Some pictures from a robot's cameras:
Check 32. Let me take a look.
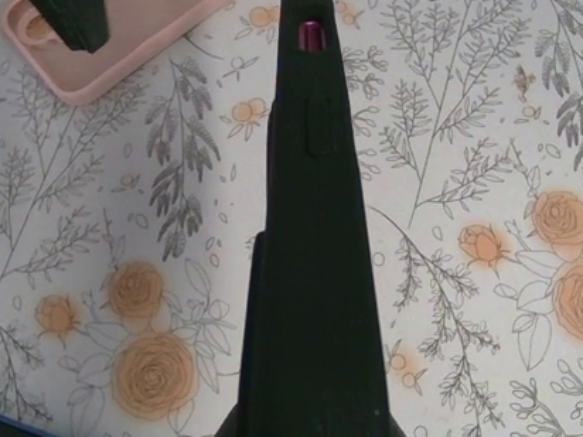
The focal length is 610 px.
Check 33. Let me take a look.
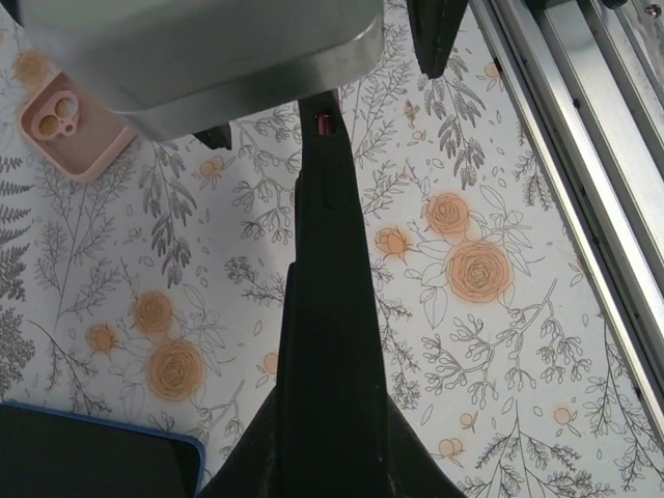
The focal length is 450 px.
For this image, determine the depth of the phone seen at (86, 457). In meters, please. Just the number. 0.275
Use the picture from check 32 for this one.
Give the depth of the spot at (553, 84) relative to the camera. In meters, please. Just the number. 0.306
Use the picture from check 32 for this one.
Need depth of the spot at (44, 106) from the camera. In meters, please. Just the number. 0.326
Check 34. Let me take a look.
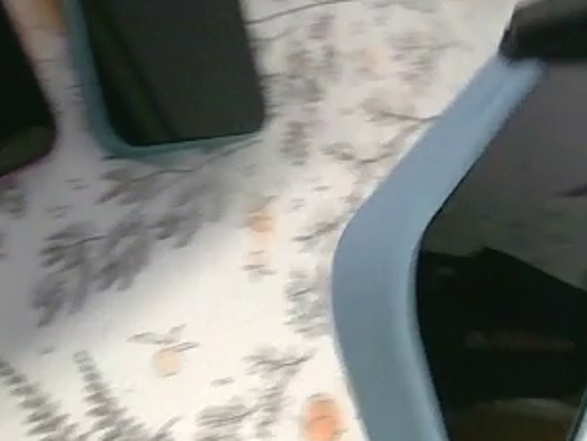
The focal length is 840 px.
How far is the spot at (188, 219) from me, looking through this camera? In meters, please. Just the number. 0.262
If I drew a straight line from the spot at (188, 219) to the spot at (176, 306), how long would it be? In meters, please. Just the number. 0.029
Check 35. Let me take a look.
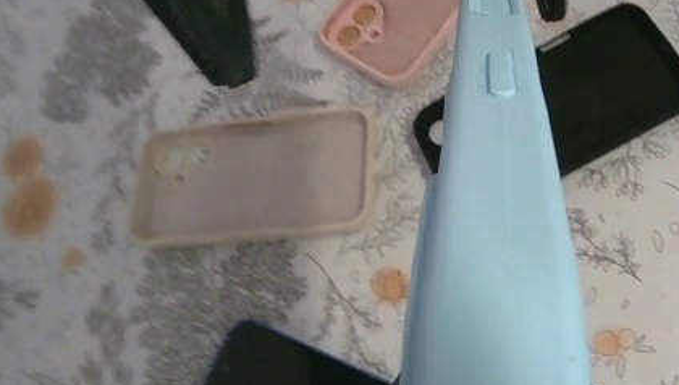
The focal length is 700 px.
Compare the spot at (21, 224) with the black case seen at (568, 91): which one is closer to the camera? black case seen at (568, 91)
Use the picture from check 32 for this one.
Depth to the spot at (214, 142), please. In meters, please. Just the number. 0.312
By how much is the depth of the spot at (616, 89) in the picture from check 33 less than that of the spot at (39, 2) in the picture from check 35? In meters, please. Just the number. 0.275
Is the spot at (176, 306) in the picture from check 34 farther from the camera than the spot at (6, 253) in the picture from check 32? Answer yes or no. No.
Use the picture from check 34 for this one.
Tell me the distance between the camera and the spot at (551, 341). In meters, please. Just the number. 0.168
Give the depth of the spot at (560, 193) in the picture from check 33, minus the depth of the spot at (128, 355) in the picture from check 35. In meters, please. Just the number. -0.145
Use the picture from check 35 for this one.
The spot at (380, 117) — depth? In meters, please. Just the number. 0.426
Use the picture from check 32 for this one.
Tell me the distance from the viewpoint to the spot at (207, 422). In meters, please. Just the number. 0.271
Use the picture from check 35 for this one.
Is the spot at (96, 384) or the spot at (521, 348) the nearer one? spot at (521, 348)
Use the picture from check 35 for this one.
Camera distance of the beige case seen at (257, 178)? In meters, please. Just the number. 0.441
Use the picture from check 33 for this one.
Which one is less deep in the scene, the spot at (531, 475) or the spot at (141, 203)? spot at (531, 475)
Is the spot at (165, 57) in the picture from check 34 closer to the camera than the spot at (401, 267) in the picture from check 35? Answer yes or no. Yes.
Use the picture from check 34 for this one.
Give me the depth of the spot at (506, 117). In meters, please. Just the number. 0.151
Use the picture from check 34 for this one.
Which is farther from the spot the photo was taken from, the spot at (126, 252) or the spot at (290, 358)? spot at (290, 358)
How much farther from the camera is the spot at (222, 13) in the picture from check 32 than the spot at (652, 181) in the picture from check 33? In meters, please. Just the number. 0.055
